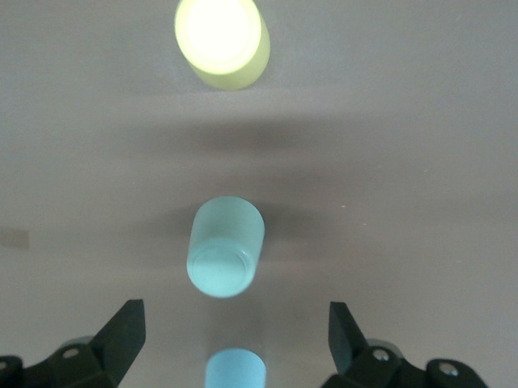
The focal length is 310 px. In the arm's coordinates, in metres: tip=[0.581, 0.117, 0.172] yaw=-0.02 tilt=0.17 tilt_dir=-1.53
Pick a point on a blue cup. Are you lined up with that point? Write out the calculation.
Blue cup: at (227, 234)
Going straight down, the gripper lands at: (246, 222)
Error right in the picture ≈ -0.015 m
Error up in the picture ≈ 0.000 m
Picture right, in the arm's axes = (cos(yaw), sin(yaw)) = (cos(-0.02), sin(-0.02)) = (1.000, -0.020)
Picture up, in the arm's axes = (-sin(yaw), cos(yaw)) = (0.020, 1.000)
Move = error right × picture right + error up × picture up = -0.015 × (1.000, -0.020) + 0.000 × (0.020, 1.000) = (-0.015, 0.000) m
Goal = tip + move = (0.581, 0.117) + (-0.015, 0.000) = (0.566, 0.117) m
Length of the move = √((-0.015)² + 0.000²) = 0.015 m
Lined up (within 0.02 m)? 0.015 < 0.02, so yes
